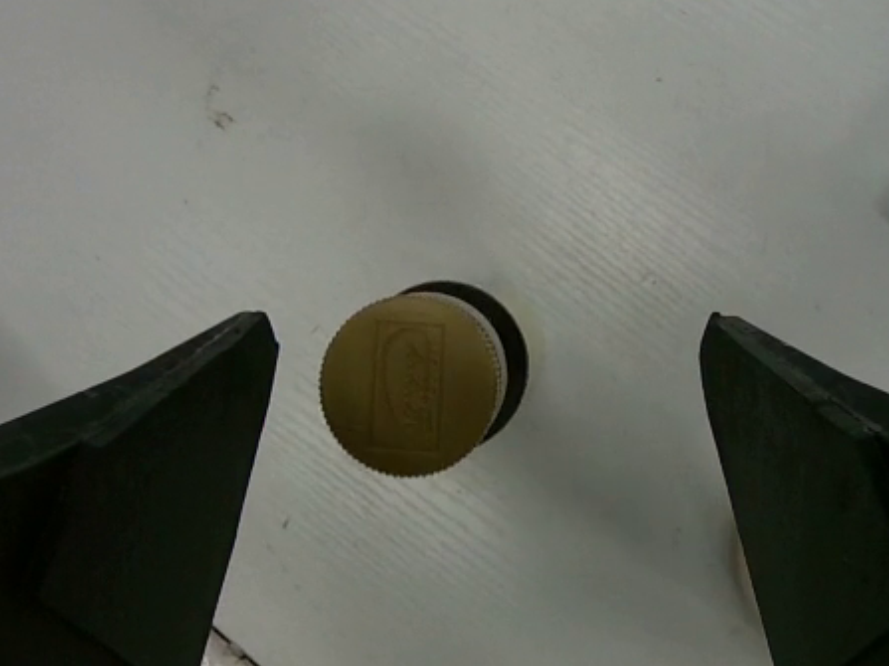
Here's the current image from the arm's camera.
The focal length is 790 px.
| breadth of the tan ribbed cap | 2.7cm |
| sensor-to-tan ribbed cap distance | 11.6cm |
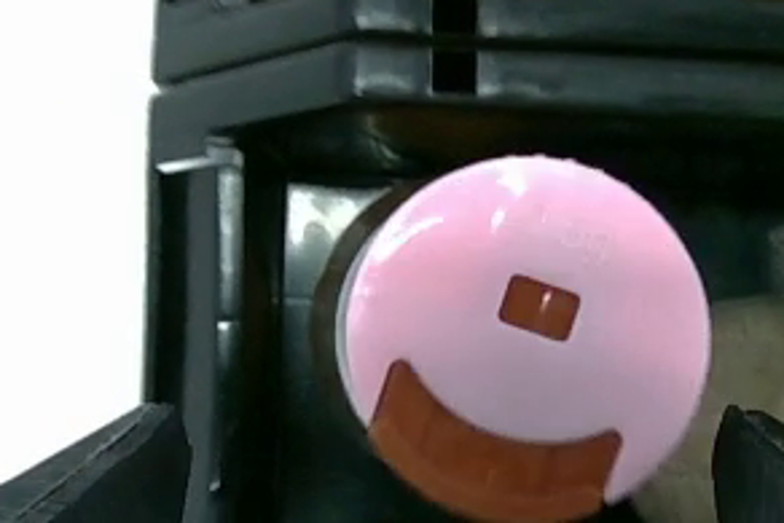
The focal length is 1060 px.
| breadth of the pink-capped bottle | 4.6cm |
| sensor-to-pink-capped bottle distance | 13.0cm |
